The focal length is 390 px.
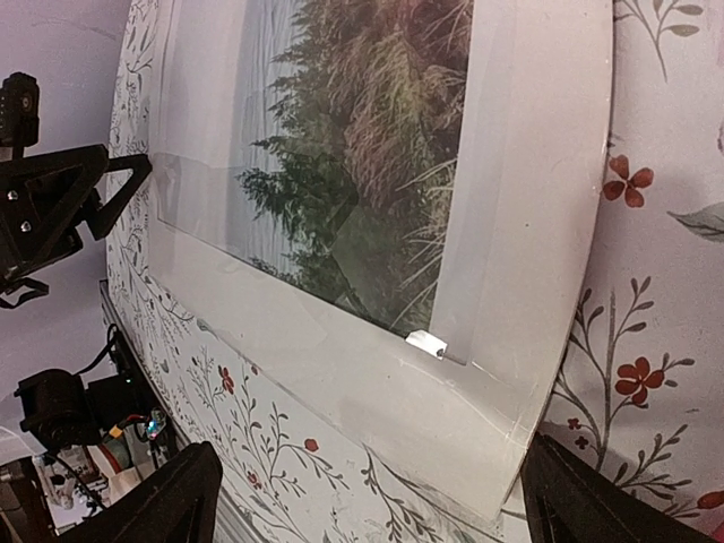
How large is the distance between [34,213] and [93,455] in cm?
83.1

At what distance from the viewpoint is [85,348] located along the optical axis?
539mm

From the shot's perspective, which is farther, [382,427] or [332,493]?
[332,493]

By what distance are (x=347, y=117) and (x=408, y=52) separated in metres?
0.032

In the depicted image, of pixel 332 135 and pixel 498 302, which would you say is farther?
pixel 332 135

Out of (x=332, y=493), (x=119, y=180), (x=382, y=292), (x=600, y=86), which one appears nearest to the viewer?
(x=600, y=86)

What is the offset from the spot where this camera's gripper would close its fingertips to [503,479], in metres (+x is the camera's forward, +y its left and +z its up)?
(0.013, -0.044, -0.015)

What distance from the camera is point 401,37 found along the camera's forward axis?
0.106 m

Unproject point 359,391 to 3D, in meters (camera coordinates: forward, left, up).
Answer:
(0.145, 0.002, -0.048)

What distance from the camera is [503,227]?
0.097 m

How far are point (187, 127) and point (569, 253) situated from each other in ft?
0.738

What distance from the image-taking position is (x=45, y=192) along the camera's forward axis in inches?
7.27

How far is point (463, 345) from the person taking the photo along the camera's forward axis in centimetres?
11.1

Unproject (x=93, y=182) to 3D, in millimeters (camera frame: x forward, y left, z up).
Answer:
(181, 157, 50)

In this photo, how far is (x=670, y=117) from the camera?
2.55 inches

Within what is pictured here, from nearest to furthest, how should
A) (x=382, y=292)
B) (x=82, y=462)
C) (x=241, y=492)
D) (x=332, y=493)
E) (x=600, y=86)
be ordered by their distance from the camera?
(x=600, y=86) → (x=382, y=292) → (x=332, y=493) → (x=241, y=492) → (x=82, y=462)

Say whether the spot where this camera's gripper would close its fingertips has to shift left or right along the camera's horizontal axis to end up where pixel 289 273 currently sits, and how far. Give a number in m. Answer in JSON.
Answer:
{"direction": "left", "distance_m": 0.033}

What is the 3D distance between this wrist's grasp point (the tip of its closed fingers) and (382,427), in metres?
0.046

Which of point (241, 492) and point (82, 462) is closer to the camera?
point (241, 492)

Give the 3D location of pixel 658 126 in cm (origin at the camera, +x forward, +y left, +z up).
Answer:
(6.7, -6.9, 3.3)

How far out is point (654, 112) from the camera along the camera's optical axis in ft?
0.220

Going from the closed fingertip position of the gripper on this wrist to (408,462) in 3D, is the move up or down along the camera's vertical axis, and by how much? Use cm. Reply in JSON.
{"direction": "down", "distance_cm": 2.1}

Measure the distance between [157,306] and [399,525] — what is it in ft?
0.869

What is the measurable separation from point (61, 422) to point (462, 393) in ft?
1.349

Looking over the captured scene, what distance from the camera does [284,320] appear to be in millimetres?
170

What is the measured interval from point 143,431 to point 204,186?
0.331 metres

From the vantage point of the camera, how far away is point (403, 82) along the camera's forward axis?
109 mm
